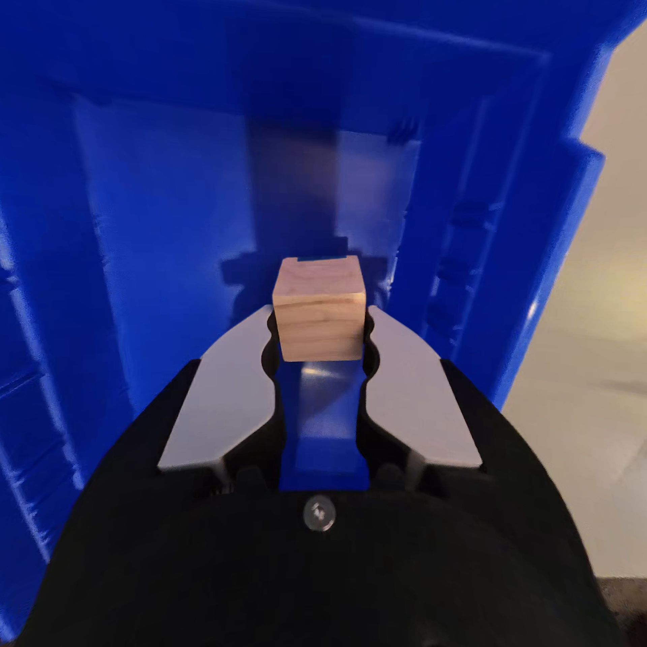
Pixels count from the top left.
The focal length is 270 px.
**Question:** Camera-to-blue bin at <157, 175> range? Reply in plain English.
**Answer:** Maybe 0.152 m.

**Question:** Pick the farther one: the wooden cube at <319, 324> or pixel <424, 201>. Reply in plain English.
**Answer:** I'd go with pixel <424, 201>.

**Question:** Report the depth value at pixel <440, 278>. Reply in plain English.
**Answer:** It's about 0.129 m away.

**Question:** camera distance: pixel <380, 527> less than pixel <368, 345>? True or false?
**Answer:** true

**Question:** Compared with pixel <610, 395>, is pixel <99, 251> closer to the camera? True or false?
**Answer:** true

